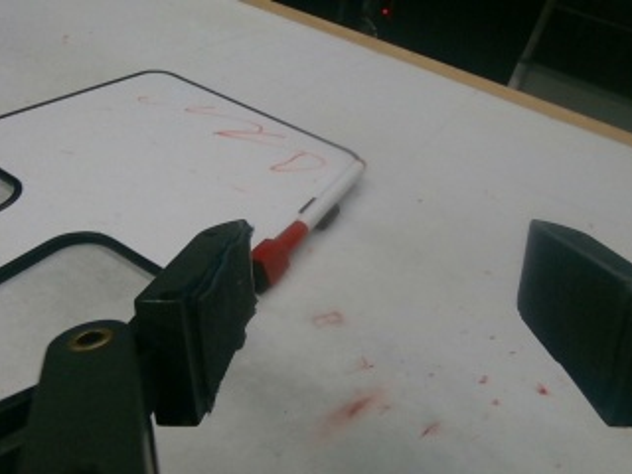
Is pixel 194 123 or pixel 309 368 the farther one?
pixel 194 123

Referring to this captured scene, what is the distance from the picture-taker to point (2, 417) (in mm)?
64

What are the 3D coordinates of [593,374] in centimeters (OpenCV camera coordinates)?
(5.0, 2.5, 7.3)

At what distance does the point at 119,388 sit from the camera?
5.8cm

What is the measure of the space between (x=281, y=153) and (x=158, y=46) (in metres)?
0.204

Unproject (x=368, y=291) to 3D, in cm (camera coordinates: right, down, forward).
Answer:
(2.7, 2.8, 21.8)

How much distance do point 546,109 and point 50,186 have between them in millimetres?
452

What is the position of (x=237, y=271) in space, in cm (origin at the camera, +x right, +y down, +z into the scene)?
(-1.6, 0.7, 9.0)

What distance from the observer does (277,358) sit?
18.5 cm

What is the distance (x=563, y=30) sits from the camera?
1.377 meters

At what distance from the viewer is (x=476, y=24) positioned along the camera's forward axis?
1.564 meters

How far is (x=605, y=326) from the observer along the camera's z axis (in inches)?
2.78

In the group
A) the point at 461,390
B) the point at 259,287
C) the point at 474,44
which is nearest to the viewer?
the point at 461,390

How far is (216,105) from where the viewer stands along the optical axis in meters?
0.336

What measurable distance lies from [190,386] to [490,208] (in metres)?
0.259

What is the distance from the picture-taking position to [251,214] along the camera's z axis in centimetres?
24.8

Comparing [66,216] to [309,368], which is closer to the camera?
[309,368]

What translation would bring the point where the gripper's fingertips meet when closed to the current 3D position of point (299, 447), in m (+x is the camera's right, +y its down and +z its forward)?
(-0.025, 0.071, 0.048)

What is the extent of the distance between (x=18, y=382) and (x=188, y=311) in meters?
0.137

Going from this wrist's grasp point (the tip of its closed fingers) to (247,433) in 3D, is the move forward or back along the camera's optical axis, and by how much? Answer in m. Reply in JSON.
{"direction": "forward", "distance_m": 0.050}

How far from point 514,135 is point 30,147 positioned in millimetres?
366

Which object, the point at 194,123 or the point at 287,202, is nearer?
the point at 287,202

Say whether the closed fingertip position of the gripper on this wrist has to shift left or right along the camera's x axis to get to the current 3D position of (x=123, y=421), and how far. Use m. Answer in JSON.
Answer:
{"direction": "left", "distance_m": 0.041}

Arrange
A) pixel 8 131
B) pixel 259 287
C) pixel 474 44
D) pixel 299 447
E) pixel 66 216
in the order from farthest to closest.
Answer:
pixel 474 44 > pixel 8 131 > pixel 66 216 > pixel 259 287 > pixel 299 447

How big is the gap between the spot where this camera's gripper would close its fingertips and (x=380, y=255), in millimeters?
129

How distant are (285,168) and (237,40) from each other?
0.235m

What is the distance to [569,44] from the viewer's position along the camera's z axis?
138.4 centimetres
